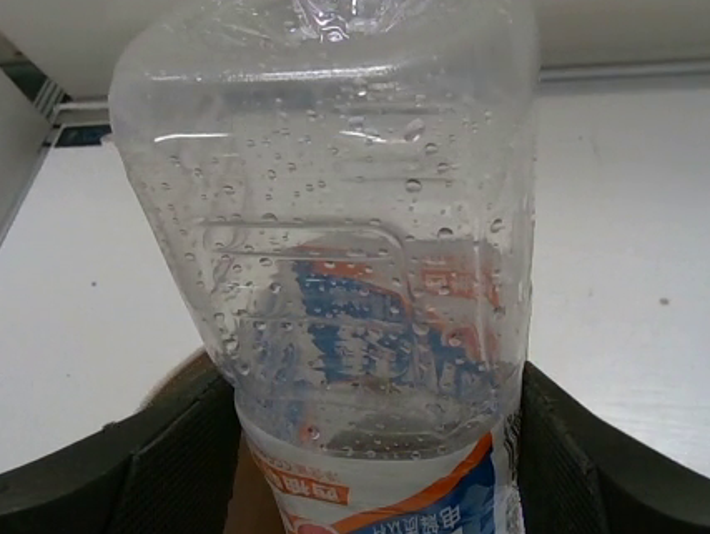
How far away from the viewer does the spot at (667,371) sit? Roughly 45.6 cm.
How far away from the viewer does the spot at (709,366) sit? Roughly 44.8 cm.
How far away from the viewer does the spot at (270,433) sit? Roughly 12.2 cm.
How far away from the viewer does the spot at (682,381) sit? Roughly 44.9 cm.
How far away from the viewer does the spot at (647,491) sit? Roughly 7.3 cm.
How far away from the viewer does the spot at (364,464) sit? Roughly 11.7 cm.
